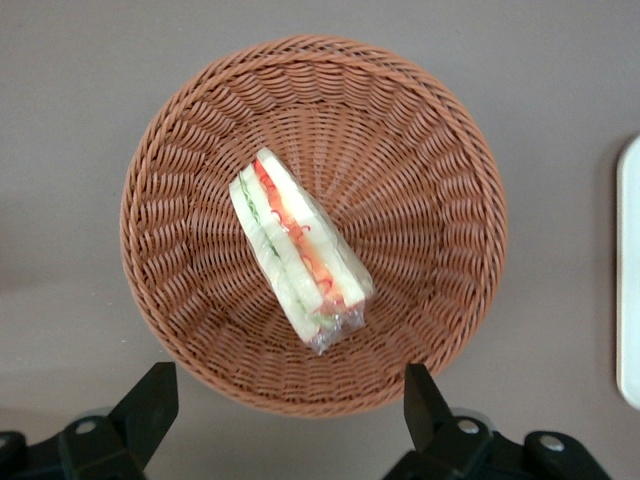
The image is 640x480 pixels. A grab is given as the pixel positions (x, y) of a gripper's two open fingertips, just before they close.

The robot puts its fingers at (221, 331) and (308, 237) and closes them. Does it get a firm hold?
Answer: No

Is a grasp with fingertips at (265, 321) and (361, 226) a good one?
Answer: Yes

